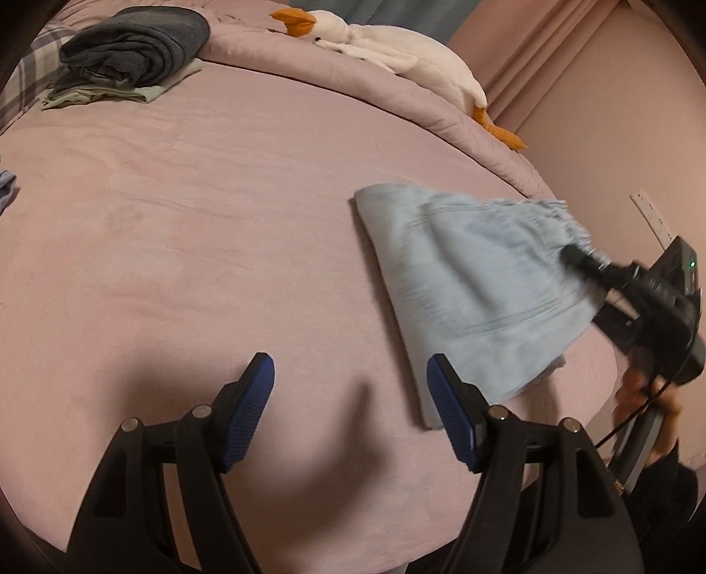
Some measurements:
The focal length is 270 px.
Distance of the point at (328, 225) from camera < 20 inches? Format: JSON
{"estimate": true}
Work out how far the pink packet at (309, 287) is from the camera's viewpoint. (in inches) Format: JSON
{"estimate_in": null}
The point at (518, 174) is how far from the pink bed at (220, 221)? (in inches) Format: JSON
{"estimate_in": 31.6}
